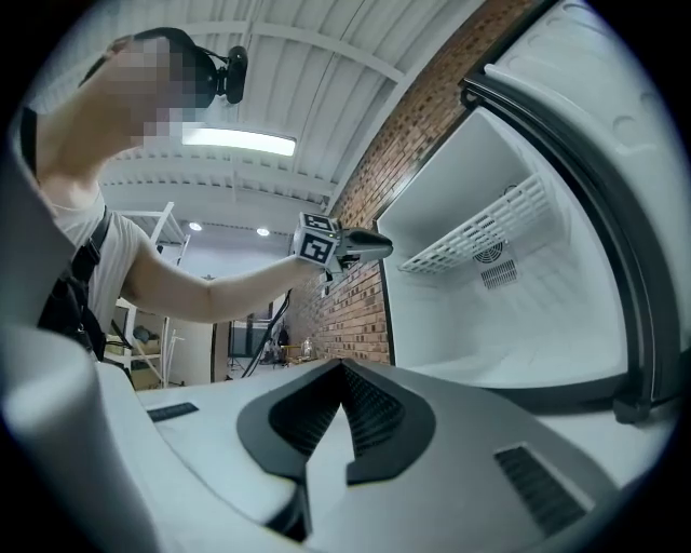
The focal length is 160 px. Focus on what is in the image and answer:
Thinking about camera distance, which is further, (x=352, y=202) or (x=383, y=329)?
(x=352, y=202)

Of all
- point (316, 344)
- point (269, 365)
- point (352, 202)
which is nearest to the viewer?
point (352, 202)

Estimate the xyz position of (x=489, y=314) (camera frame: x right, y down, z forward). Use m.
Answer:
(0.349, 0.095, 0.304)

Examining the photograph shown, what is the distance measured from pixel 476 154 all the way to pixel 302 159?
1995mm

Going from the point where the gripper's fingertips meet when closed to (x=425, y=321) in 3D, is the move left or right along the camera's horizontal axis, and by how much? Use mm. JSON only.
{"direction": "right", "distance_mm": 216}

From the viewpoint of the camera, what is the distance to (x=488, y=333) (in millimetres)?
298

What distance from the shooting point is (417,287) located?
406 mm

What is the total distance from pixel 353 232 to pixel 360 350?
96.7cm

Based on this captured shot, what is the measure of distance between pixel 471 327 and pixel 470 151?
0.407m

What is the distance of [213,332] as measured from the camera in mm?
1907

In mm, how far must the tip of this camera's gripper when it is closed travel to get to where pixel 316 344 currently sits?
2034

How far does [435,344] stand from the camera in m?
0.358

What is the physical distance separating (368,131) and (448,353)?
5.836ft

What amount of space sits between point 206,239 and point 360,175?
4.759 meters

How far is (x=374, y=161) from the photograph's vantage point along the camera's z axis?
114.7 cm

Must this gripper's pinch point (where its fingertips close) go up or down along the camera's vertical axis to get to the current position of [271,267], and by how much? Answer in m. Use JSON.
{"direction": "up", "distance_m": 0.070}

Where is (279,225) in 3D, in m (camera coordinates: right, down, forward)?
(-0.983, -0.769, 2.348)

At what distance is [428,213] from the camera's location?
15.80 inches

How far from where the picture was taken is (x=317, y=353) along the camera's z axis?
1.873m

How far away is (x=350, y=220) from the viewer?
145.7 cm

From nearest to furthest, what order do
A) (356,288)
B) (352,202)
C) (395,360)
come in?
(395,360) < (356,288) < (352,202)

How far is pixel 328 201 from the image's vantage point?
6.906ft

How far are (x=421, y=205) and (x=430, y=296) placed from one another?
0.803 feet

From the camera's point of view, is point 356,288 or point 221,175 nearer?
point 356,288

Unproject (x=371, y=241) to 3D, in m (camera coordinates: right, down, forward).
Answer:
(0.061, -0.071, 0.333)

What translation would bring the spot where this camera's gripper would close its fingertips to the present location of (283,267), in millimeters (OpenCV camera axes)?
(-122, -70, 234)

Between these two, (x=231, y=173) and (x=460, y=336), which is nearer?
(x=460, y=336)
